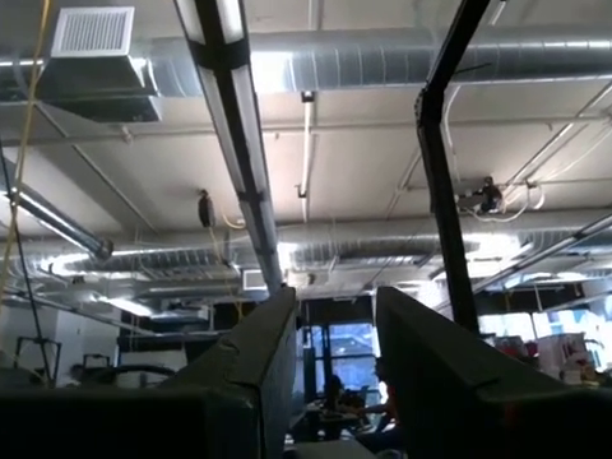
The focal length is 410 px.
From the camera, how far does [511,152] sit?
139.20 inches

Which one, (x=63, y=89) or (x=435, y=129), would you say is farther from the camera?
(x=63, y=89)

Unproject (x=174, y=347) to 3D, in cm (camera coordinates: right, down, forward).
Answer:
(-171.4, 153.0, 532.4)

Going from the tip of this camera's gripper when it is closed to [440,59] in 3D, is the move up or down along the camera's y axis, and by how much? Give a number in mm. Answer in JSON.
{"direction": "up", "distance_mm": 336}

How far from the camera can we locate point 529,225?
4368 millimetres

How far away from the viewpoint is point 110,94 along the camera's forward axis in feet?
6.723

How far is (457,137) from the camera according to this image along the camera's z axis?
10.925ft

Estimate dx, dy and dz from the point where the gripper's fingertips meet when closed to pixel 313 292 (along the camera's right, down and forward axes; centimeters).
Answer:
(8.0, 80.8, 532.0)

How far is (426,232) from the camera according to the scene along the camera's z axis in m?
4.476

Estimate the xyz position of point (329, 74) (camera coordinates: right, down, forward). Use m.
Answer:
(0.116, -0.770, 2.058)

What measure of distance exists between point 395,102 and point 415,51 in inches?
37.74

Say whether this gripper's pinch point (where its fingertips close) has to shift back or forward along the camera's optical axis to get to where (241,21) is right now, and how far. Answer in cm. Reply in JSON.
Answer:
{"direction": "forward", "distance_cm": 129.7}

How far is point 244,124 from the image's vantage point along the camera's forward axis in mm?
1871

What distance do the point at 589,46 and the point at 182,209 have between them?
3.517m

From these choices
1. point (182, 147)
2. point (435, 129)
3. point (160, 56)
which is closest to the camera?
point (435, 129)

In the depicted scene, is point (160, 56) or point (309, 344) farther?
point (309, 344)

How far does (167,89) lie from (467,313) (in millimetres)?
1861

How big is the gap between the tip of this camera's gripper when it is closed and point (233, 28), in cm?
148.8

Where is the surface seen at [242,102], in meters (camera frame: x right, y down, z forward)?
(-0.266, -0.533, 1.737)

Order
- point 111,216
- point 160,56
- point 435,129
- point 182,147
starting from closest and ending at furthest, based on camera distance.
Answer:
point 435,129 → point 160,56 → point 182,147 → point 111,216

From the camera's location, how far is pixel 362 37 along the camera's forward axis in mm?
1978

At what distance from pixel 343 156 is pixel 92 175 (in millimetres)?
2199

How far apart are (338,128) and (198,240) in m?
2.265

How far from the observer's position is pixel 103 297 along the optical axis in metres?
5.109

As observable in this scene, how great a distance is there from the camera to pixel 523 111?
3.091 m

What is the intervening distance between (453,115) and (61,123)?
9.471ft

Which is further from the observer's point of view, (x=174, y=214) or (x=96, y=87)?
(x=174, y=214)
